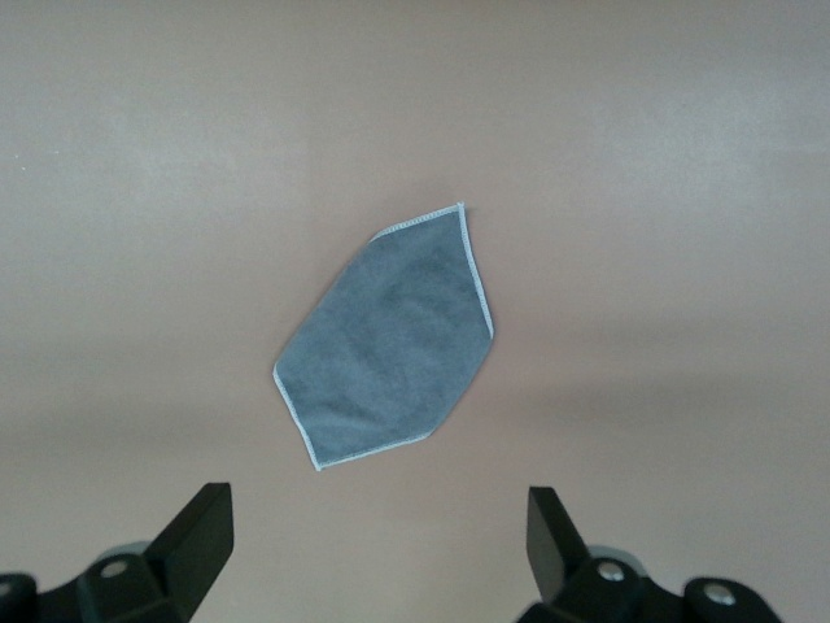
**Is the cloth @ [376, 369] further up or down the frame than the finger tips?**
In the frame, the cloth @ [376, 369] appears further up.

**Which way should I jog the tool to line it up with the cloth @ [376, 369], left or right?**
Easy: left.

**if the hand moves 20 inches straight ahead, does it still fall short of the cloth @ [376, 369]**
No

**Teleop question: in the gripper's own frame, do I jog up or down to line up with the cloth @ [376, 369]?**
Go down.

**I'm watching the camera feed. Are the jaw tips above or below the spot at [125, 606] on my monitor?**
In the 2D image, the jaw tips are above the spot at [125, 606].

